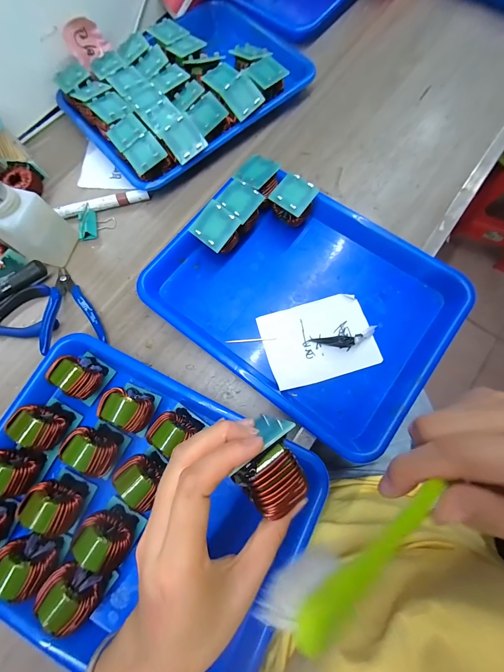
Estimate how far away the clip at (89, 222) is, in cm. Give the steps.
Opposite edges: (87, 203), (87, 240)
True size ≈ 5.0 cm
Apparent size = 240 − 203 = 37 px
Focal length ≈ 280 px
Depth = focal length × true size / apparent size = 280 × 5.0 / 37 = 37.8 cm
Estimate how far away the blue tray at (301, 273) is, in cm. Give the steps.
Opposite edges: (181, 230), (412, 406)
True size ≈ 34.9 cm
Apparent size = √((412 − 181)² + (406 − 230)²) = 290 px
Depth = focal length × true size / apparent size = 280 × 34.9 / 290 = 33.7 cm
